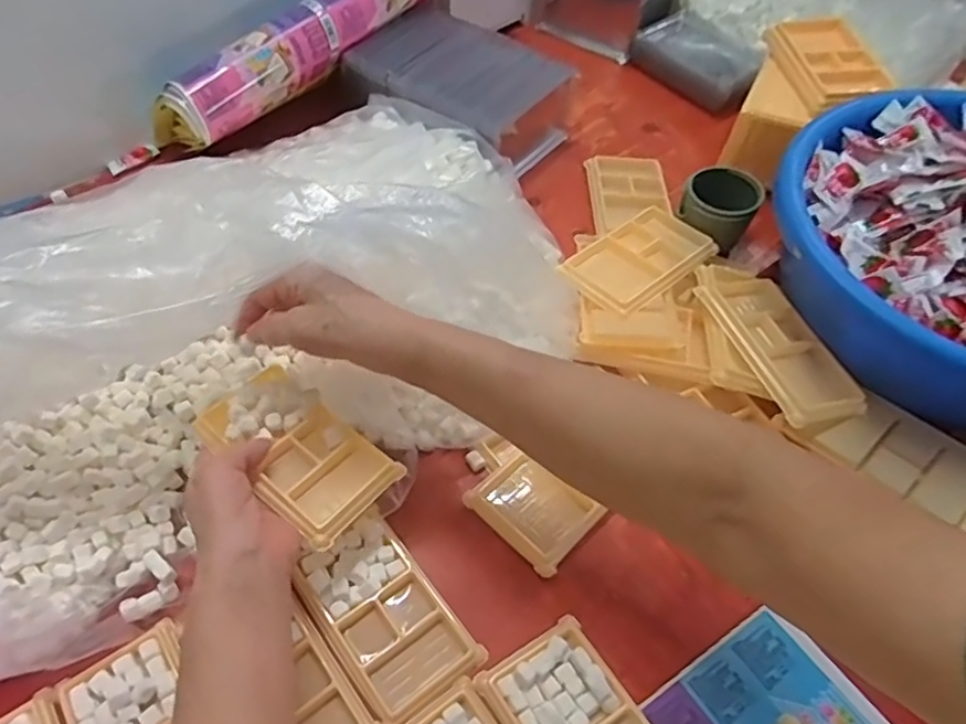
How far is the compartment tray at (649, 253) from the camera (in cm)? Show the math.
Opposite edges: (585, 297), (687, 224)
Physical size ≈ 11.2 cm
Size in the image = √((687 - 585)² + (297 - 224)²) = 125 px
Focal length ≈ 650 px
Depth = focal length × physical size / size in the image = 650 × 11.2 / 125 = 58.2 cm
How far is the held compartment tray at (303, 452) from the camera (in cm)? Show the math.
Opposite edges: (224, 398), (352, 525)
Physical size ≈ 12.5 cm
Size in the image = √((352 - 224)² + (525 - 398)²) = 180 px
Depth = focal length × physical size / size in the image = 650 × 12.5 / 180 = 45.1 cm
